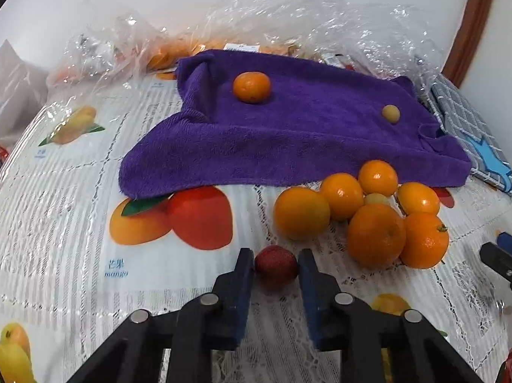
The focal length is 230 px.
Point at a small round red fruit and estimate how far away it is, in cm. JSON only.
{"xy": [276, 267], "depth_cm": 11.2}
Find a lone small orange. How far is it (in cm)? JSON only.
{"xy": [251, 87], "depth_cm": 22.0}
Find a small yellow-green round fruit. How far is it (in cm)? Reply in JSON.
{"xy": [390, 113], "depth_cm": 27.2}
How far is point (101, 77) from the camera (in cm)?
20.6
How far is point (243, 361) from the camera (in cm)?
9.2
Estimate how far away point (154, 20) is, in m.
0.292
